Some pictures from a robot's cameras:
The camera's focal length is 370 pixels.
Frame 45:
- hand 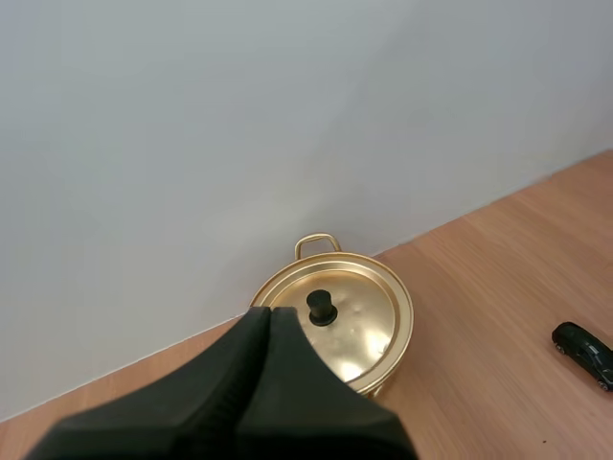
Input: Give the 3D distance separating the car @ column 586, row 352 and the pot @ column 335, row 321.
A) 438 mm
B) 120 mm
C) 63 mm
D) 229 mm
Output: D) 229 mm
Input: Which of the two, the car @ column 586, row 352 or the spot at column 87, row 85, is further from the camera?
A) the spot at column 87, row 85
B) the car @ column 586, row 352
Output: B) the car @ column 586, row 352
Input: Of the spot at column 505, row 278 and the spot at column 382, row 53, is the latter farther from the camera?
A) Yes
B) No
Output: B) No
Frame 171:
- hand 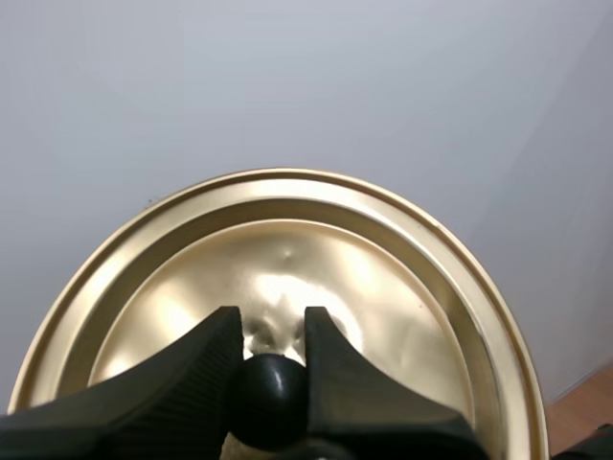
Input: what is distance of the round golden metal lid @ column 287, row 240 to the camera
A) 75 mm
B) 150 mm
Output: B) 150 mm
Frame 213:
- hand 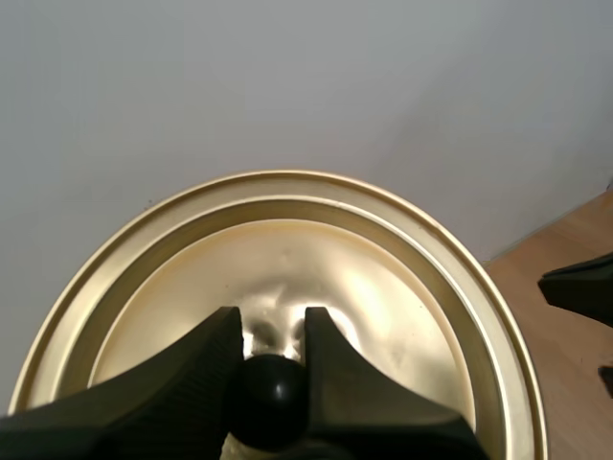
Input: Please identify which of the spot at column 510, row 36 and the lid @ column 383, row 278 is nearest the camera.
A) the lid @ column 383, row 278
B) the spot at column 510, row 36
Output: A) the lid @ column 383, row 278
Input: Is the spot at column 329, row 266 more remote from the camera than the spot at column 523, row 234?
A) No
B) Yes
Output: A) No
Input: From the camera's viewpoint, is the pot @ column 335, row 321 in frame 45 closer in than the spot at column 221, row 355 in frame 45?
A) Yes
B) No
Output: B) No
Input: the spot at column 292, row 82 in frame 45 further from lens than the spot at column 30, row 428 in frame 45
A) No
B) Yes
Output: A) No
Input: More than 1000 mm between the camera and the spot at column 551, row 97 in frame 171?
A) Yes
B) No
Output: B) No
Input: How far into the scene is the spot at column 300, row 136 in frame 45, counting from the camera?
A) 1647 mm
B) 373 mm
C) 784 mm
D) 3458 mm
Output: B) 373 mm
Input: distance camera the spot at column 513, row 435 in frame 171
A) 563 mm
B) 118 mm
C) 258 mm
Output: B) 118 mm
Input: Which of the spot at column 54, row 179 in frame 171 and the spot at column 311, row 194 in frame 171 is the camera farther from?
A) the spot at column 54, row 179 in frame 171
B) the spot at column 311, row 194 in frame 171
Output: A) the spot at column 54, row 179 in frame 171
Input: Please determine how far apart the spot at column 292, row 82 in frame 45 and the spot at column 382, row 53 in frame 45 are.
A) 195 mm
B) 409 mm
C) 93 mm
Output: C) 93 mm
